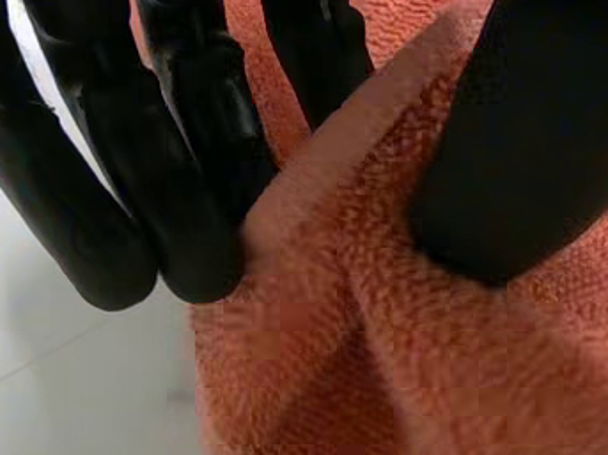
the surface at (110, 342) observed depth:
16 centimeters.
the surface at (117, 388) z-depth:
16 centimeters.
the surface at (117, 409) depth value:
15 centimeters.
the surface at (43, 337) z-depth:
17 centimeters.
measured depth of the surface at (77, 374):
16 centimeters.
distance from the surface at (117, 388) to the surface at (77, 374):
1 centimeter.
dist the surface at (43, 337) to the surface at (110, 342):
2 centimeters.
